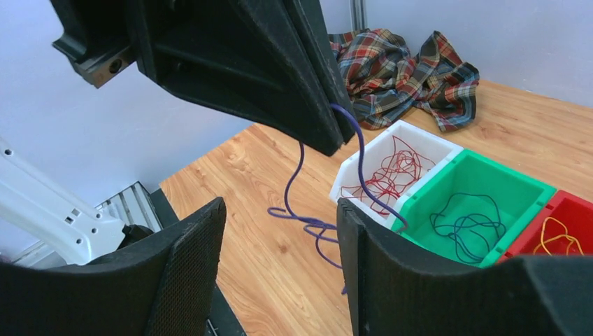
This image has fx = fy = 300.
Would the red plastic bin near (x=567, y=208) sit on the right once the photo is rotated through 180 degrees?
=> No
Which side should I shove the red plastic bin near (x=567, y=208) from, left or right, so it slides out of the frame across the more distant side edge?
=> Right
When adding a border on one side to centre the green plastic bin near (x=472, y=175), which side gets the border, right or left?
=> Right
